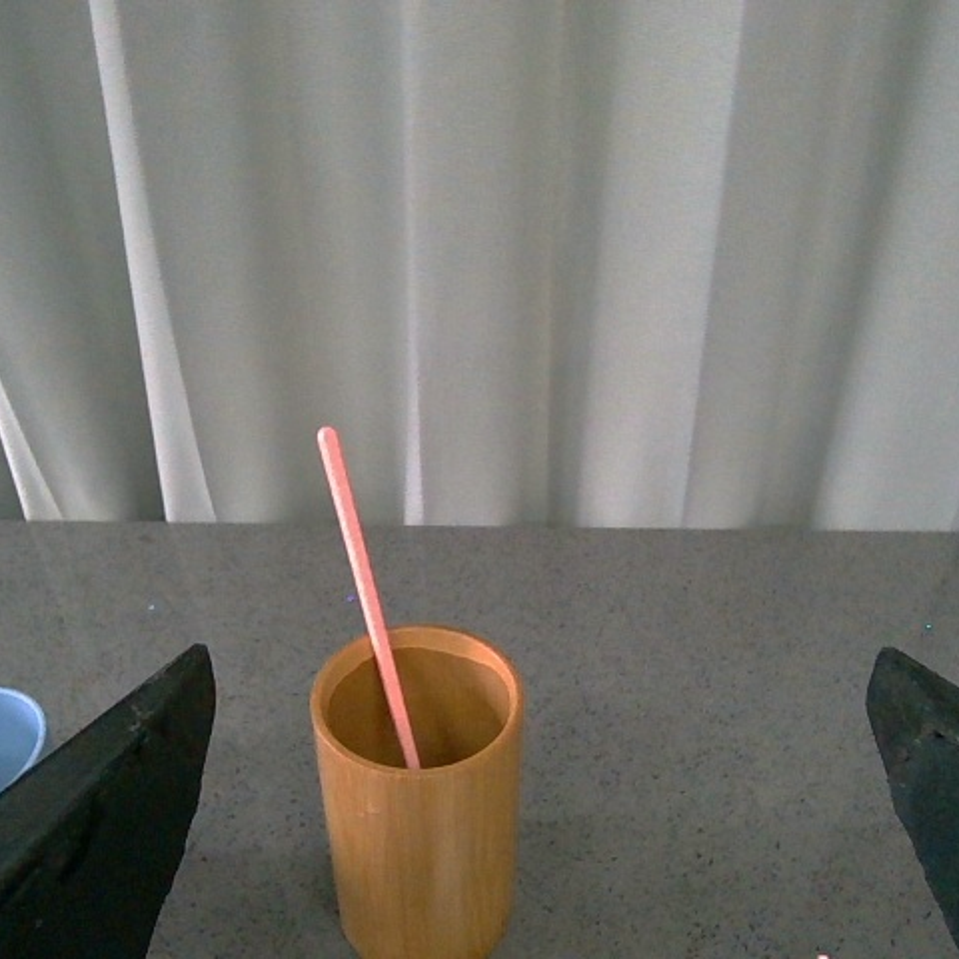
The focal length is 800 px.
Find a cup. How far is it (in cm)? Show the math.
Location: (422, 838)
Edge pixels: (322, 792), (518, 792)
Apparent size = 518 - 322 = 196 px
Actual size ~ 7.5 cm
Depth = focal length * actual size / apparent size = 800 * 7.5 / 196 = 30.6 cm
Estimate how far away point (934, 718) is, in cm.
8.7
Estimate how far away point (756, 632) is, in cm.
53.4
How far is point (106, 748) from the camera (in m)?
0.078
